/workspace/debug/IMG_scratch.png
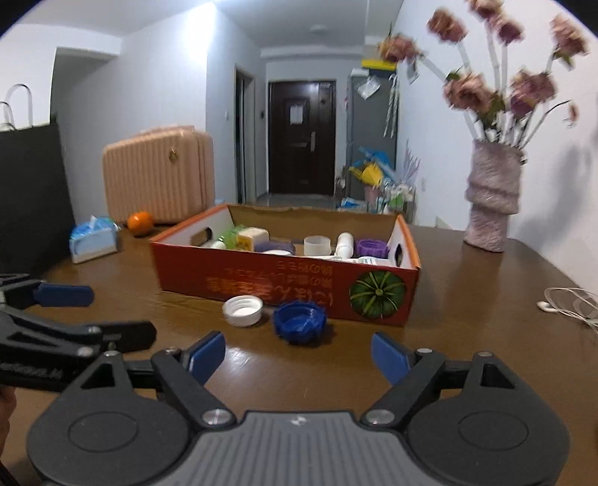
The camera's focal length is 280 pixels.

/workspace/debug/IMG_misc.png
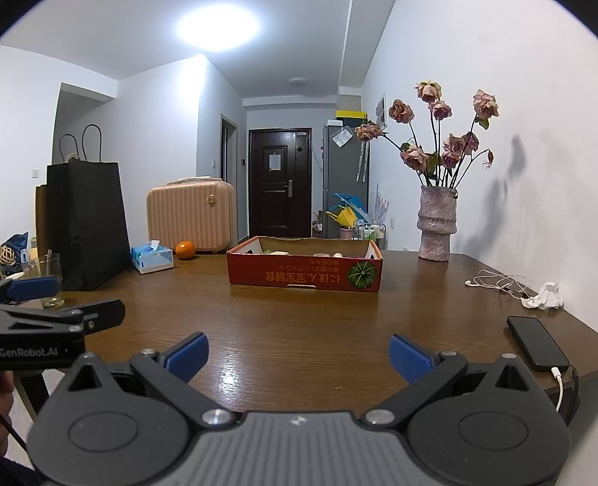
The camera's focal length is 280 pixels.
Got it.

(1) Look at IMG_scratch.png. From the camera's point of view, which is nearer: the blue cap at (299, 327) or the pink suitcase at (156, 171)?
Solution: blue cap
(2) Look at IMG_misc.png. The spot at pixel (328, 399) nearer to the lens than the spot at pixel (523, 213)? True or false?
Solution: true
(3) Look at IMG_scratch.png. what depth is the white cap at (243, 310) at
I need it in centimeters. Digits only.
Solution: 29.8
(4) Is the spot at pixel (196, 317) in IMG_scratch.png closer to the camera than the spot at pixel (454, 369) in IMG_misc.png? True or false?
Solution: false
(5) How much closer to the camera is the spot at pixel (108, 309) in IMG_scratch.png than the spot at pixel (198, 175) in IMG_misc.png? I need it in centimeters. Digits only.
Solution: 263.2
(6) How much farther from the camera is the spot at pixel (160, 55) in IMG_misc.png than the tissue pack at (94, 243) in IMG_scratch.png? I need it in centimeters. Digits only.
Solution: 177.6
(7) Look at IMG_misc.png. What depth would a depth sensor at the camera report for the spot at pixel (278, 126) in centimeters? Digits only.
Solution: 467.3
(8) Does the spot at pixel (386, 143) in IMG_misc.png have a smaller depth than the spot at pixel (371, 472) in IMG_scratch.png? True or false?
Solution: false
